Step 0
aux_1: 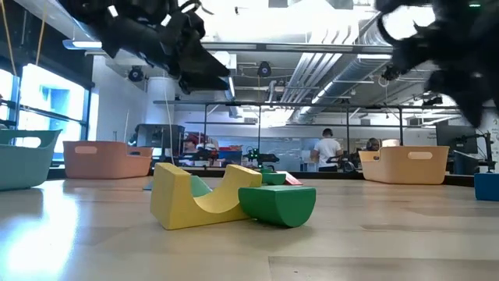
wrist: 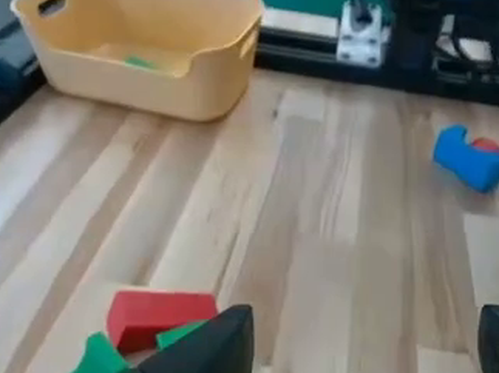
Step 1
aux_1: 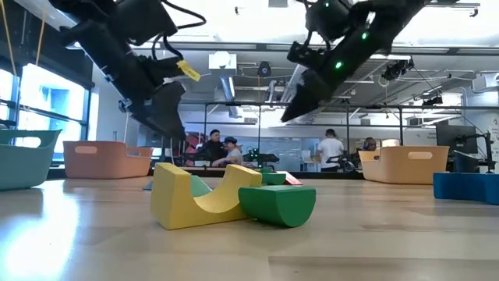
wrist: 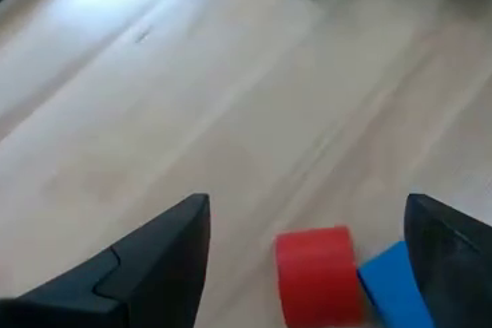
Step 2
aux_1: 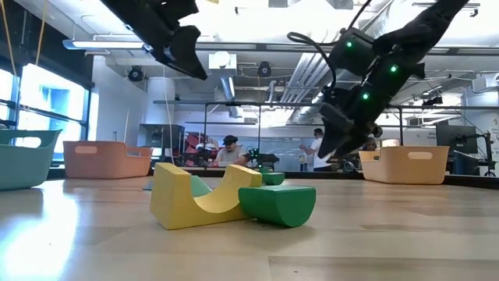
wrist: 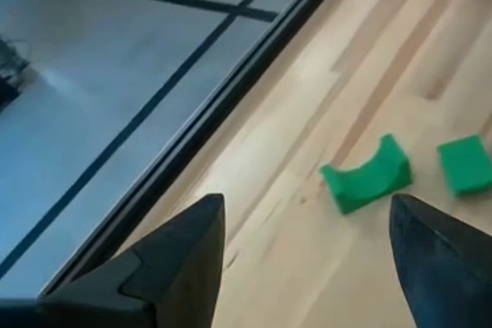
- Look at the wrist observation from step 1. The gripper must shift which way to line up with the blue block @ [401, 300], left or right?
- right
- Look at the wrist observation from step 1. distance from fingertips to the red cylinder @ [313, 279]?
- around 6.1 centimeters
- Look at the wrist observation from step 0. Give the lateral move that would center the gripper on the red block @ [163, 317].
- left 10.6 centimeters
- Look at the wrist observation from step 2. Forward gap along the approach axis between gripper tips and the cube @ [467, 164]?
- around 17.6 centimeters
